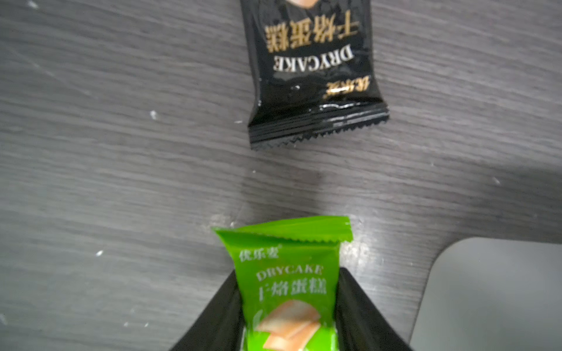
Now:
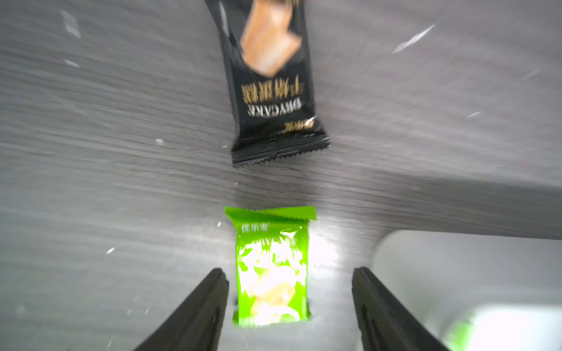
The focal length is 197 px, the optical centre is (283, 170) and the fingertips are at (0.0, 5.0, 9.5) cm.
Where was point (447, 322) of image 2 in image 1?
out of view
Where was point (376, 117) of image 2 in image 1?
[450, 81]
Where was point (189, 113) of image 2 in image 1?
[191, 74]
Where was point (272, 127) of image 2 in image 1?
[308, 91]
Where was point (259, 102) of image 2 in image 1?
[290, 52]
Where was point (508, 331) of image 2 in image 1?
out of view
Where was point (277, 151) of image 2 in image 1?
[313, 127]
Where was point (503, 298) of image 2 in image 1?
out of view
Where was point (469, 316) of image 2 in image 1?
out of view
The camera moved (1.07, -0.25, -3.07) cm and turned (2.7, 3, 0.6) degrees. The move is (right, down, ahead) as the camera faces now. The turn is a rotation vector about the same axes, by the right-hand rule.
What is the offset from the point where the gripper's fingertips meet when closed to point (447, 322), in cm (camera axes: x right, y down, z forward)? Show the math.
In image 1: out of view, so can't triangulate
Depth by eye ≈ 8.7 cm
Right of the camera ≈ 7.2 cm
Down from the camera ≈ 6.3 cm
From the fingertips = (right, down, depth) − fingertips = (7.2, 6.3, 8.7) − (0.0, 5.0, 9.5) = (7.2, 1.3, -0.8) cm
Between the fingers? no
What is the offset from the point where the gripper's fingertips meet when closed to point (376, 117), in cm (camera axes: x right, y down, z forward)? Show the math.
In image 1: (450, 81)
Lens distortion: small
With the camera's turn undone = (450, 81) rotated by (-2.7, -3, -0.6) degrees = (429, 94)
Parallax in x = 429 − 376 = 53 px
Pixels from centre = 429 − 283 = 146 px
Depth = (focal length × move right − pixels from centre × move ahead) / parallax = (197 × 1.07 − 146 × (-3.07)) / 53 = (210.79 − (-448.22)) / 53 = 659.01 / 53 = 12.4 cm
Right of the camera = (x − centre x) × depth / focal length = (376 − 283) × 12.4 / 197 = 5.9 cm
Down from the camera = (y − centre y) × depth / focal length = (117 − 170) × 12.4 / 197 = -3.3 cm
From the fingertips = (right, down, depth) − fingertips = (5.9, -3.3, 12.4) − (0.0, 5.0, 9.5) = (5.9, -8.3, 2.9) cm
Between the fingers? no
